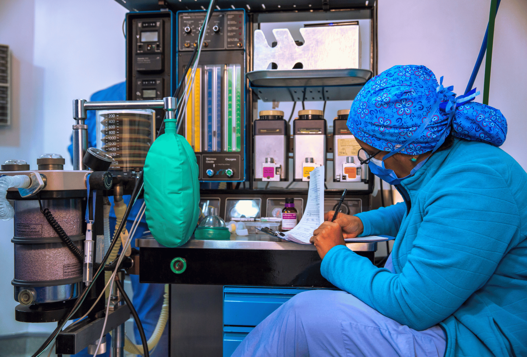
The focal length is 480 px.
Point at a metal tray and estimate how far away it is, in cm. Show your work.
Pixel: (309, 77)
Edges: (249, 78), (371, 76)
Apparent size = sqrt((371 - 249)**2 + (78 - 76)**2) = 122 px
Real size ~ 37.7 cm
Distance = focal length * real size / apparent size = 480 * 37.7 / 122 = 148.3 cm
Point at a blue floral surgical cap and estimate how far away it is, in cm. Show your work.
Pixel: (414, 106)
Edges: (352, 105), (505, 122)
Apparent size = sqrt((505 - 352)**2 + (122 - 105)**2) = 154 px
Real size ~ 29.8 cm
Distance = focal length * real size / apparent size = 480 * 29.8 / 154 = 92.9 cm
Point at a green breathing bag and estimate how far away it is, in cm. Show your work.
Pixel: (171, 188)
Edges: (170, 119), (173, 246)
Apparent size = sqrt((173 - 170)**2 + (246 - 119)**2) = 127 px
Real size ~ 29.2 cm
Distance = focal length * real size / apparent size = 480 * 29.2 / 127 = 110.4 cm
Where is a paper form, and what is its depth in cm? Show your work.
Pixel: (310, 210)
Edges: (300, 243), (323, 166)
Apparent size = sqrt((323 - 300)**2 + (243 - 166)**2) = 80 px
Real size ~ 20.5 cm
Distance = focal length * real size / apparent size = 480 * 20.5 / 80 = 123.0 cm
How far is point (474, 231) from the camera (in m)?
0.827
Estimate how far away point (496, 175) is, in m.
0.847
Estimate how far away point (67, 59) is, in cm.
212.4
